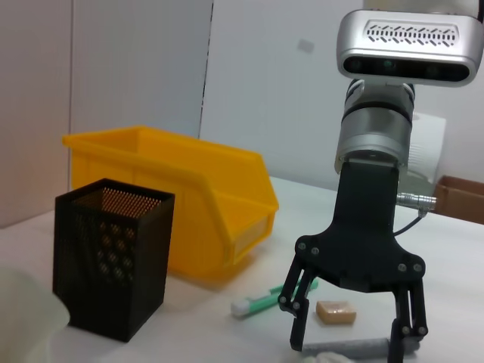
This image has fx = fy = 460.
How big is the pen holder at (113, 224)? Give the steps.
Actual size ≈ 13.1 cm
Opposite edges: (100, 334), (117, 182)
Size in the image = sqrt((117 - 100)^2 + (334 - 182)^2) = 153 px
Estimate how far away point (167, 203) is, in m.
0.39
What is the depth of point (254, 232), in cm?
51.9
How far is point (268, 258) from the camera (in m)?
0.57
